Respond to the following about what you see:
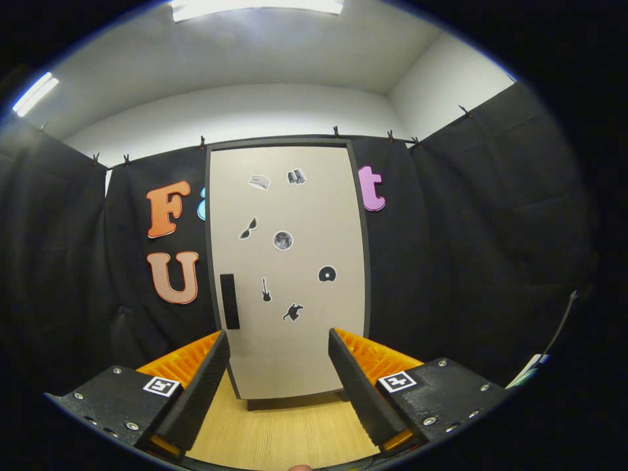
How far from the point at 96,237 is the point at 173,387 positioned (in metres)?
1.265

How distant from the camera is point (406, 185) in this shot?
1.180 m

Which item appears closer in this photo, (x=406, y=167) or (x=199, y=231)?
(x=199, y=231)

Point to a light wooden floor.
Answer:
(279, 436)

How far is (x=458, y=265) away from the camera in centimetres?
94.0

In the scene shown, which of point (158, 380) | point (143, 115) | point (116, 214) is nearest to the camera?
point (158, 380)

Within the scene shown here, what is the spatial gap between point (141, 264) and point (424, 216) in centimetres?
159.4

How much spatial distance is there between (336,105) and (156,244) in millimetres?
1662

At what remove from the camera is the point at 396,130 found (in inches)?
57.39

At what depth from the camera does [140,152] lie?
3.297 ft

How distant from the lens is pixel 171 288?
838mm

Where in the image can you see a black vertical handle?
[228, 301]

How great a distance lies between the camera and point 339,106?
139.3 centimetres

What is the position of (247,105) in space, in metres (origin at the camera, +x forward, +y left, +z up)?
(1.230, 0.427, 1.094)

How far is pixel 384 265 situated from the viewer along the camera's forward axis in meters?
1.145

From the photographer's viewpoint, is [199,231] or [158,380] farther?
[199,231]

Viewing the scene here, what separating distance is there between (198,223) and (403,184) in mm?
1158

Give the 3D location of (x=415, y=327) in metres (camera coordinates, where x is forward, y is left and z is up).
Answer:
(1.145, -0.675, -0.649)

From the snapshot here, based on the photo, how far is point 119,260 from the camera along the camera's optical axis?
76.7 cm
